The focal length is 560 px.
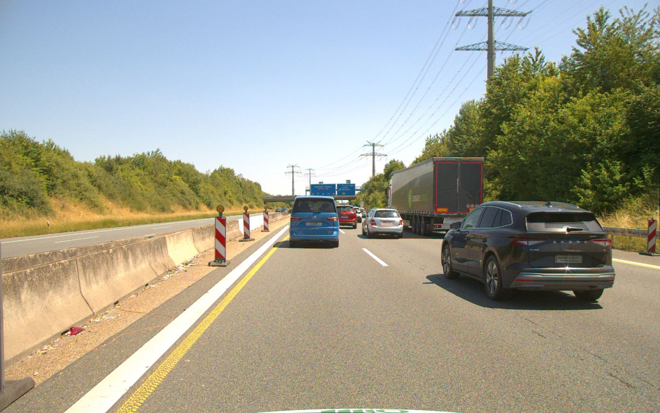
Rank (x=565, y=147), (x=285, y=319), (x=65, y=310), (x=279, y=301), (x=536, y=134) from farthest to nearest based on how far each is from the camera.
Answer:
(x=536, y=134)
(x=565, y=147)
(x=279, y=301)
(x=285, y=319)
(x=65, y=310)

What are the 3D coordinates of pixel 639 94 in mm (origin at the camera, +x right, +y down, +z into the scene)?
(17023, -5771, 31091)

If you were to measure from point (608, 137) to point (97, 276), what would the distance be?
3101 centimetres

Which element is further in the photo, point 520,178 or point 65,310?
point 520,178

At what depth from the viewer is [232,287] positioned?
10.3m

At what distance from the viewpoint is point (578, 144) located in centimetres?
3322

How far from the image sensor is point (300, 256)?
16631mm

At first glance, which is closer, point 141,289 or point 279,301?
point 279,301

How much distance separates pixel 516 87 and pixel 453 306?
4808 centimetres

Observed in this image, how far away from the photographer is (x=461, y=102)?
252 feet

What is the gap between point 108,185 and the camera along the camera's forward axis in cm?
7649

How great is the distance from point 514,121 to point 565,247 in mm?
38399

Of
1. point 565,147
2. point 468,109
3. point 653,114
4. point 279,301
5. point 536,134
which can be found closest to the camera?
point 279,301

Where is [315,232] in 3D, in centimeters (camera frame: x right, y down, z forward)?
(-75, 103, 2029)

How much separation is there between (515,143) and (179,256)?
32195 mm

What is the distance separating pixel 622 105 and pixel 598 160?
6.11 meters

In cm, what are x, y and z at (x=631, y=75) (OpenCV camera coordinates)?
(2007, -821, 3762)

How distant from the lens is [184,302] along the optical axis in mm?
8728

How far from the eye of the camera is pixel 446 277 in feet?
39.5

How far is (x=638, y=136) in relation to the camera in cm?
3155

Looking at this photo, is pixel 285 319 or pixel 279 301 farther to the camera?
pixel 279 301

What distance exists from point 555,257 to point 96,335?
6456mm

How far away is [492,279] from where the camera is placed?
9460 mm
